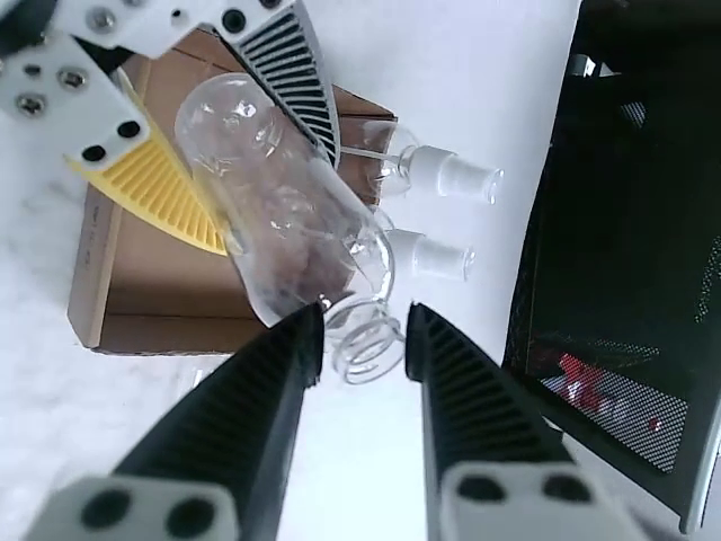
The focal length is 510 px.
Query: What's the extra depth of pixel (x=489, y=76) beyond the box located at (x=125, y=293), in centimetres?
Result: Approx. 14.2 centimetres.
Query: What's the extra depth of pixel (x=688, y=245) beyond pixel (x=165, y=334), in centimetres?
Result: Approx. 23.8 centimetres.
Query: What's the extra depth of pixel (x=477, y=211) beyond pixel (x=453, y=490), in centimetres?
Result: Approx. 37.9 centimetres.
